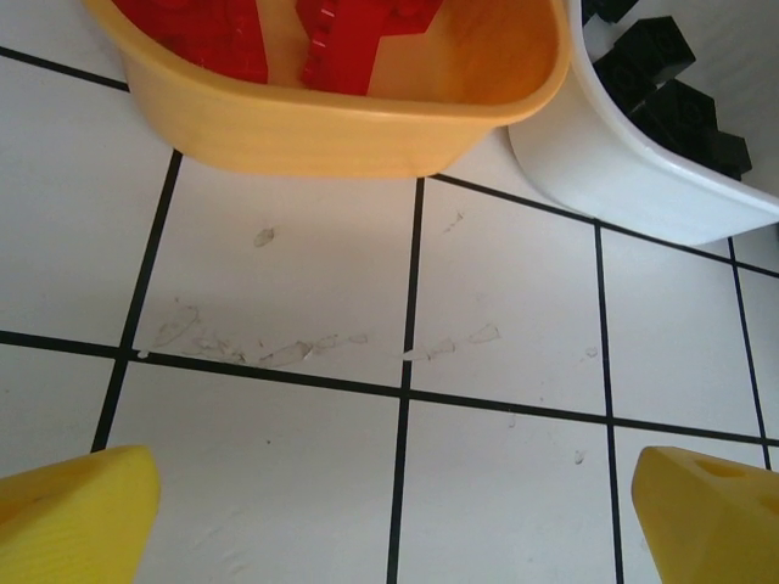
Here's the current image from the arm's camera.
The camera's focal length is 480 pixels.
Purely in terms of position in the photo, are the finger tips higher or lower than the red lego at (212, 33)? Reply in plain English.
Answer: The finger tips are lower in the photo.
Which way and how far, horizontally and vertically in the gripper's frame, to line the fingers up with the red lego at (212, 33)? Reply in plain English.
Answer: The sideways and vertical offset from the gripper's axis to the red lego at (212, 33) is 6.4 cm left and 8.0 cm up.
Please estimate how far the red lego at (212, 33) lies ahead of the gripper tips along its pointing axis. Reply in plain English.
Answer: The approach-axis offset between the TCP and the red lego at (212, 33) is 12.3 cm.
